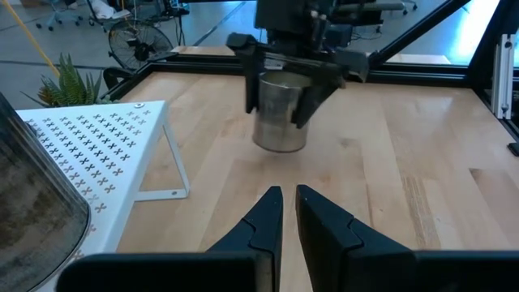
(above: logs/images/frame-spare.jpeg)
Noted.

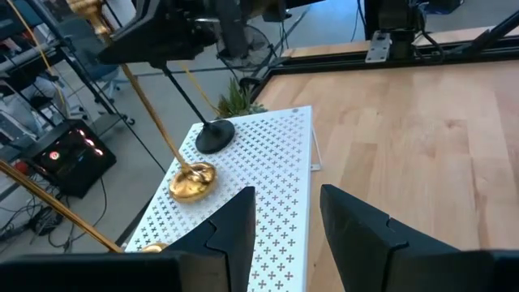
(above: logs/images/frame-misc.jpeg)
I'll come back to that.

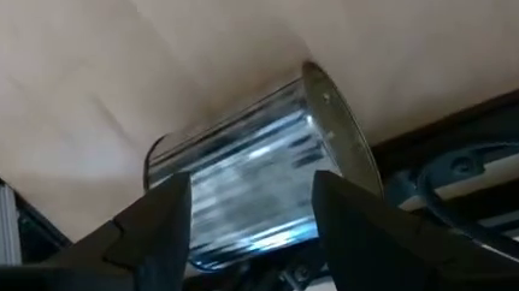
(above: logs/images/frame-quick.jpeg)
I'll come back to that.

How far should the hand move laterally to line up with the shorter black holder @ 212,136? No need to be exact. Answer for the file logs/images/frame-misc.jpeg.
Estimate: 9 cm left.

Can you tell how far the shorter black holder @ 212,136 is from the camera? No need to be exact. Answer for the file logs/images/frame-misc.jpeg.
Maybe 41 cm.

